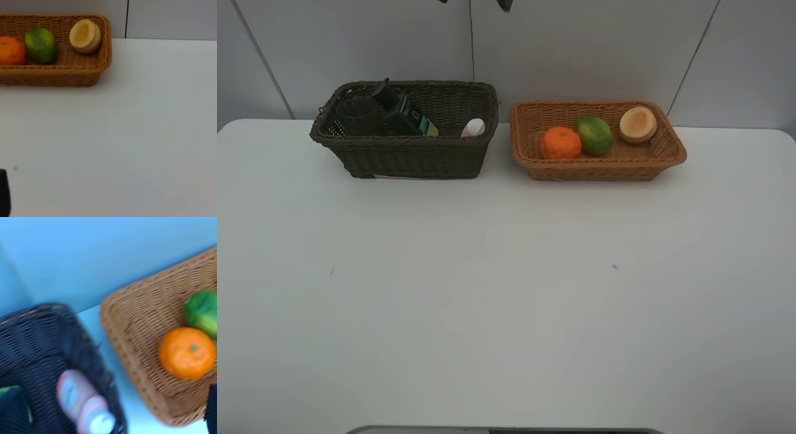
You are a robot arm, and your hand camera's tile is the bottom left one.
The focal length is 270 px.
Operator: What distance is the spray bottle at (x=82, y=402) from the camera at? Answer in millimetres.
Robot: 299 mm.
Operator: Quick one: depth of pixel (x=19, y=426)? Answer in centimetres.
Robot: 10.9 cm.
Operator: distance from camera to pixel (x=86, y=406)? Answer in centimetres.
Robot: 28.8 cm.
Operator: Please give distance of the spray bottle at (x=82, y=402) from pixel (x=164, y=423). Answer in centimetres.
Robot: 9.6 cm.
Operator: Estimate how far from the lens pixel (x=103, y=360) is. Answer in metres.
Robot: 0.308 m.
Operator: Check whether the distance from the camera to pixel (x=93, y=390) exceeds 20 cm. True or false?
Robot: True.
